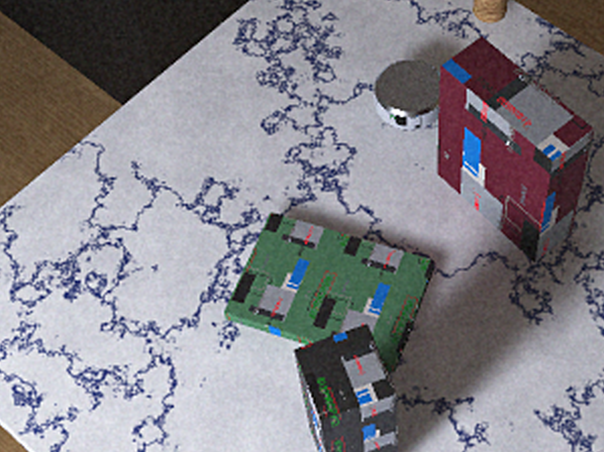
Q: Does the can at (409, 93) appear closer to the camera than the box at (350, 406) in this picture? Return a boolean.
A: False
Q: Of pixel (453, 186) and pixel (360, 404), is the latter farther from the camera? Return a boolean.
A: False
Q: Give me the depth of pixel (263, 83). Report lengths in feet.
A: It's 4.8 feet away.
